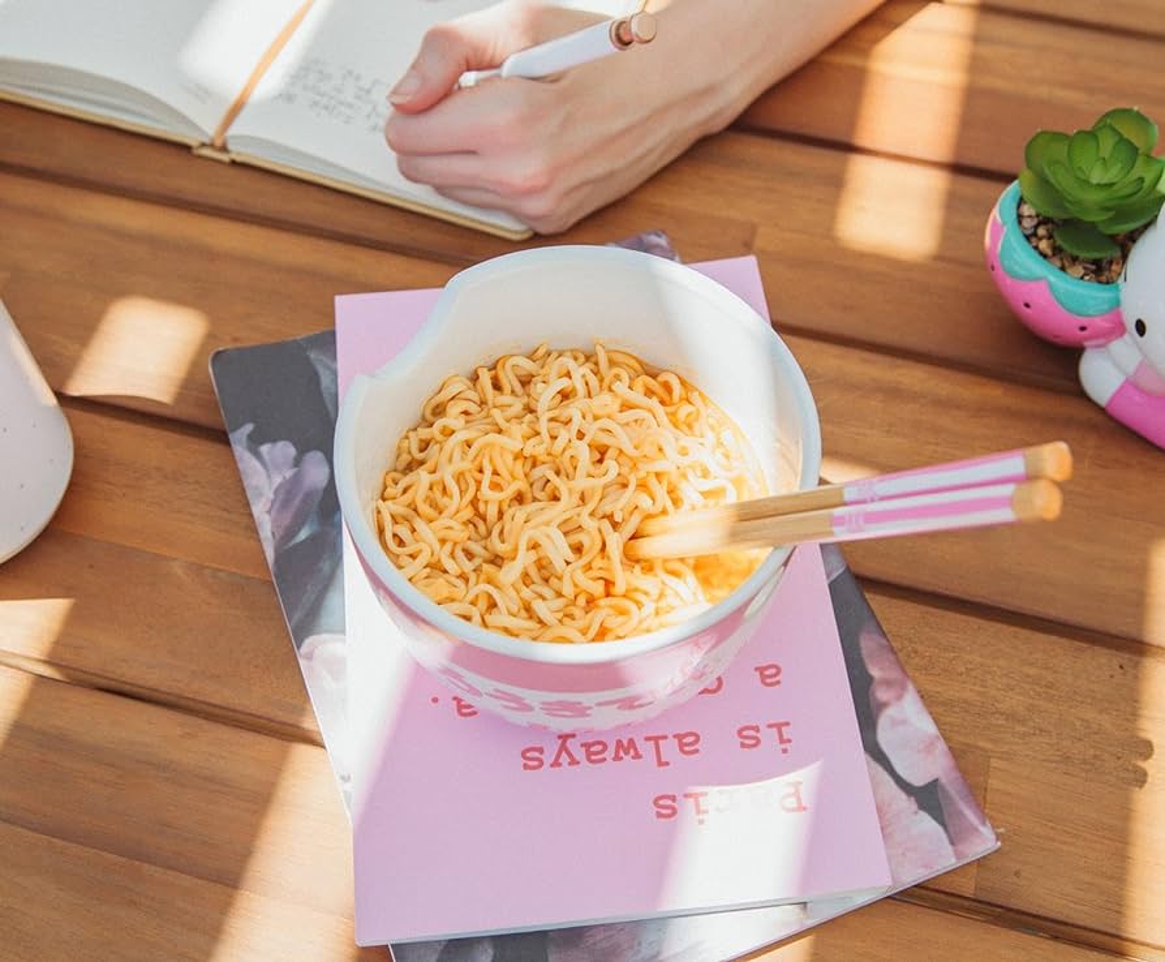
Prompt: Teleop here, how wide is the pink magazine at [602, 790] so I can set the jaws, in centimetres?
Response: 16.6 centimetres

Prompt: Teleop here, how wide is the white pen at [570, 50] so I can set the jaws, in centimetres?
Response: 1.1 centimetres

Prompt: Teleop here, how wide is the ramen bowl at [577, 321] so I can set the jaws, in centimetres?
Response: 14.5 centimetres

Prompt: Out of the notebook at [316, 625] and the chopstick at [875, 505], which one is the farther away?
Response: the notebook

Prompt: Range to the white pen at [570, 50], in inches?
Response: 25.6 inches

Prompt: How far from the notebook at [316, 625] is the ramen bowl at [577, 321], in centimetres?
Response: 12.9 centimetres

